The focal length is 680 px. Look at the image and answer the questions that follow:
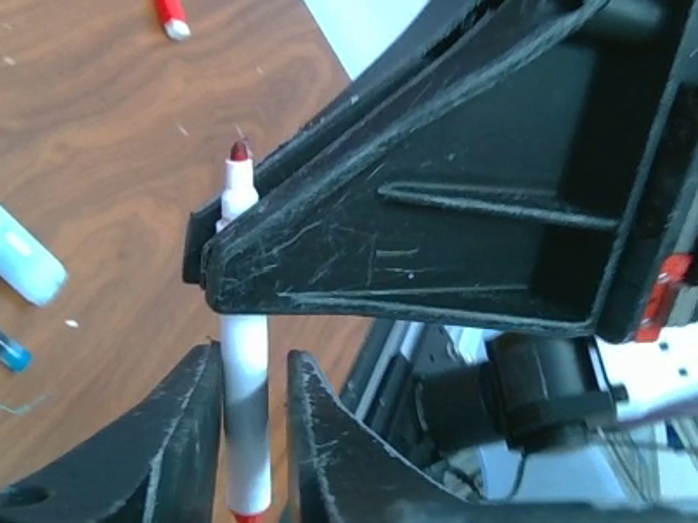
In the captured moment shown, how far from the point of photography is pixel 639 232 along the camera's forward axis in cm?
13.5

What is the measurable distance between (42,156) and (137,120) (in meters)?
0.08

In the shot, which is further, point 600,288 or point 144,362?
point 144,362

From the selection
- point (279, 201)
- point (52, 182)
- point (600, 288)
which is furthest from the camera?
point (52, 182)

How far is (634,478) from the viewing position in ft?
3.15

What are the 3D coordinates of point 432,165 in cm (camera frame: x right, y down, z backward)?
(1.5, -1.8, -12.6)

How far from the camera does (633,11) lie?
12.3 centimetres

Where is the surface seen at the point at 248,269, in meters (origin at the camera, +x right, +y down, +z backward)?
(-0.018, 0.001, -0.118)

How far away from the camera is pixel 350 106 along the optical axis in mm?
133

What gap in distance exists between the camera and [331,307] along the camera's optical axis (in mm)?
129

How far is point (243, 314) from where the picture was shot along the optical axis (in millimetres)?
122

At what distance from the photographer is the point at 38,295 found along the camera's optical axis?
0.29 m

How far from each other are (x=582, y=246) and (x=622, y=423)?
0.35 m

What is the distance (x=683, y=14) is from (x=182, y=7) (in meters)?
0.41

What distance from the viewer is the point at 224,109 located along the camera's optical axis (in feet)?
1.54

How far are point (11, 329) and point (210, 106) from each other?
0.755ft

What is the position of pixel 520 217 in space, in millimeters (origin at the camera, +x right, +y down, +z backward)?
(34, -9, -137)

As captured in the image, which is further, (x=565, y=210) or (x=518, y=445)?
(x=518, y=445)

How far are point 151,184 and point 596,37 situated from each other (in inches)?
12.00

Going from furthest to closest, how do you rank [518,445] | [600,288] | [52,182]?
[518,445] > [52,182] > [600,288]

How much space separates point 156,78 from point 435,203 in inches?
13.39

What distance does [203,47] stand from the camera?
0.47 m

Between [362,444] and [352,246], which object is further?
[352,246]
